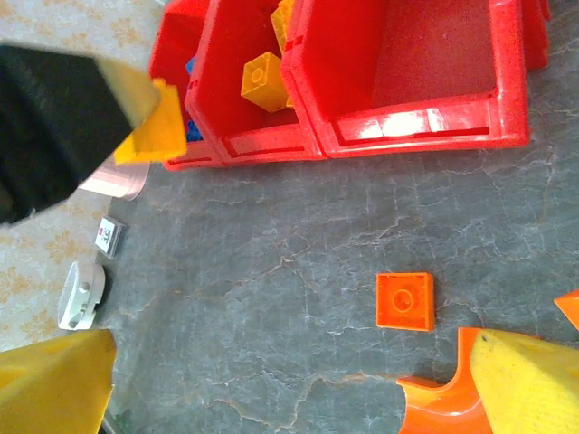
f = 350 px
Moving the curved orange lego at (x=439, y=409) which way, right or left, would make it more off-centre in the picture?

right

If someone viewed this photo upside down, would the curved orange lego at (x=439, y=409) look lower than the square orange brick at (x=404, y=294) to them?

no

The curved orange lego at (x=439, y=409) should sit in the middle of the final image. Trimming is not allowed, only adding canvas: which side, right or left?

right

